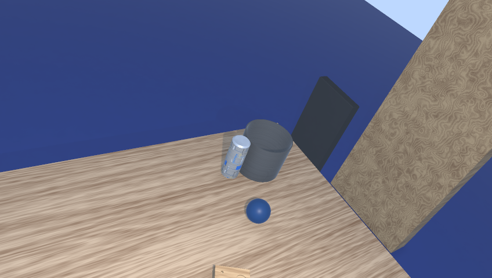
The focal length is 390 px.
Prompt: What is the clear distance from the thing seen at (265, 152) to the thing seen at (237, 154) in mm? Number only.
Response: 5

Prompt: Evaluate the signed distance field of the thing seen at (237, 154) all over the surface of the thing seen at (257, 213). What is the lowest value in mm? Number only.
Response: 111

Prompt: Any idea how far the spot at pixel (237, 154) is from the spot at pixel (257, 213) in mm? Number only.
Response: 174

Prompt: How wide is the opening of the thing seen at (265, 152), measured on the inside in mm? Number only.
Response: 142

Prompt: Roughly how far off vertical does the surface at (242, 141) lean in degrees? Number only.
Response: 90

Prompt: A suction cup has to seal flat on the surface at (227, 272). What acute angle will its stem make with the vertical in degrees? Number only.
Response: 0

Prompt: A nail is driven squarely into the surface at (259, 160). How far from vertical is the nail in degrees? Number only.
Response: 89

